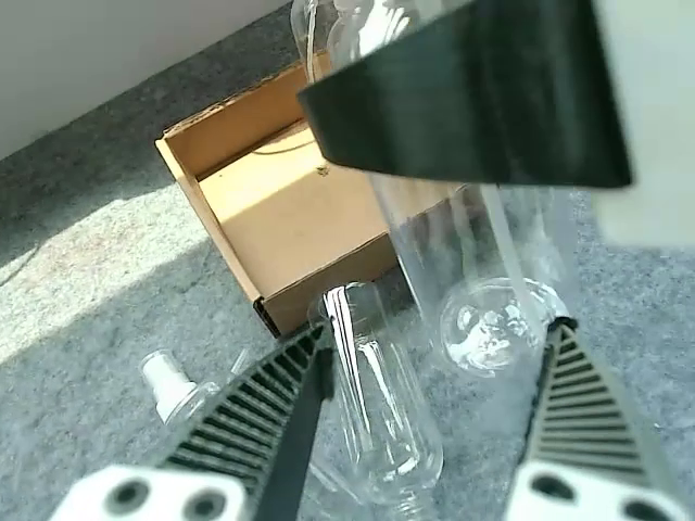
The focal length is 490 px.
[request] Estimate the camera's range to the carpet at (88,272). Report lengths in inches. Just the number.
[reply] 12.3
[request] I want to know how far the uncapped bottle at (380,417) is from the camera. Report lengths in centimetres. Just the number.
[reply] 23.5
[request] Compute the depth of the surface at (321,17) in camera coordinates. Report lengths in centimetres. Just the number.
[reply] 26.8
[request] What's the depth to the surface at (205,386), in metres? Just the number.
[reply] 0.258
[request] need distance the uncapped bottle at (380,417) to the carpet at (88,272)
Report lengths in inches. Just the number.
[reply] 8.2
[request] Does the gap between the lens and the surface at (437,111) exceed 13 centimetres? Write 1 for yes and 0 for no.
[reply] 0
